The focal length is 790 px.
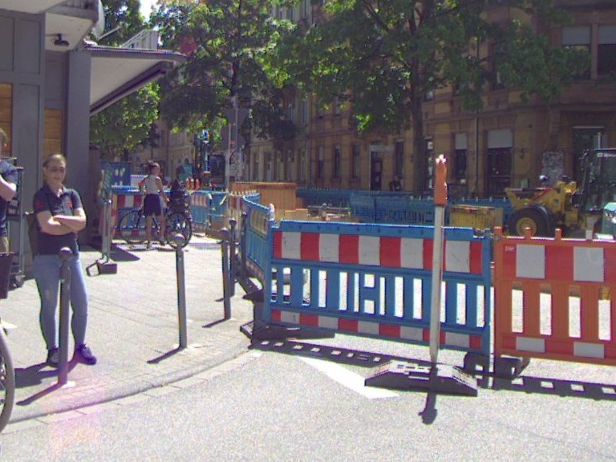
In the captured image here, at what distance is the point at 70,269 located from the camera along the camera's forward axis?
6049 mm

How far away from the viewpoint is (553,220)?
72.2ft

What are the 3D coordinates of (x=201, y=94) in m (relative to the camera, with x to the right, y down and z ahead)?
(-7.20, -8.89, 52.66)

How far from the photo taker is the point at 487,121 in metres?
37.4

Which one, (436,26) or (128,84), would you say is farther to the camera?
(436,26)

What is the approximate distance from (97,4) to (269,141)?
52.8m

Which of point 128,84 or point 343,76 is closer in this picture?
point 128,84

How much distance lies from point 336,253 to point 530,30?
29301 mm

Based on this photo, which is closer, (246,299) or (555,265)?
(555,265)

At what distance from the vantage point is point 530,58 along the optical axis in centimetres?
2776

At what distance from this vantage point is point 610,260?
676 cm

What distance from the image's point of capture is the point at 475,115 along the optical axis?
38155mm

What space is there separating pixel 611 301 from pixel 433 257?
387 centimetres

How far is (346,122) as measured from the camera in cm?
5054

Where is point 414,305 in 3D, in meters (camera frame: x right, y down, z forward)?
(1.17, 0.81, 9.63)

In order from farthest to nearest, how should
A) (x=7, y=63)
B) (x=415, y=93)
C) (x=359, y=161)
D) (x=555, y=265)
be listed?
(x=359, y=161) → (x=415, y=93) → (x=7, y=63) → (x=555, y=265)

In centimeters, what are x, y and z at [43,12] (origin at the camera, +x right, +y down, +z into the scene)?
(-346, -276, 981)

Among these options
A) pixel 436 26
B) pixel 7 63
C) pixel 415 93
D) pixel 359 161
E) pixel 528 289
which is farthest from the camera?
pixel 359 161

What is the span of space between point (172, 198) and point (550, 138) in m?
22.4

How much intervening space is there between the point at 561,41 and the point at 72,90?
2044 cm

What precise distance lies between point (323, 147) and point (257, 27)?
404 inches

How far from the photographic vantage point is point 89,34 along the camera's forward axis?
484 inches

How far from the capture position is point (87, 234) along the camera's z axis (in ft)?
19.9
